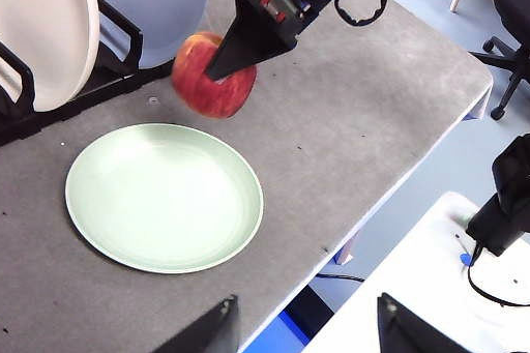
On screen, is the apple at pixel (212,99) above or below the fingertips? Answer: above
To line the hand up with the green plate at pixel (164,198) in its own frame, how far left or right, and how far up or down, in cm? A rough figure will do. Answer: left: 16 cm / down: 9 cm
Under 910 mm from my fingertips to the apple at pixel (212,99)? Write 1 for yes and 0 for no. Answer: 1
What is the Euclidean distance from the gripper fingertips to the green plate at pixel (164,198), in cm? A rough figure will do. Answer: 42 cm
